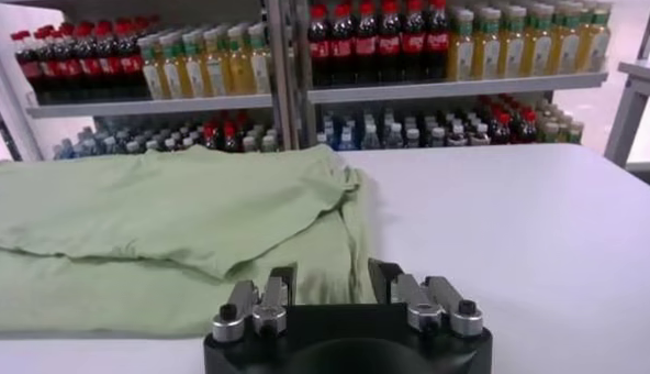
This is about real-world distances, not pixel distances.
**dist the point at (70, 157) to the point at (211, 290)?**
about 54.4 inches

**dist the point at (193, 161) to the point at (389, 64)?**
about 31.7 inches

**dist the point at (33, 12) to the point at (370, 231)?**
about 84.4 inches

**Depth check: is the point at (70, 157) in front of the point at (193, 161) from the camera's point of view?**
no

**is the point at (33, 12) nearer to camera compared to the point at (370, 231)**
no

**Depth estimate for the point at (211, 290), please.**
about 10.2 inches

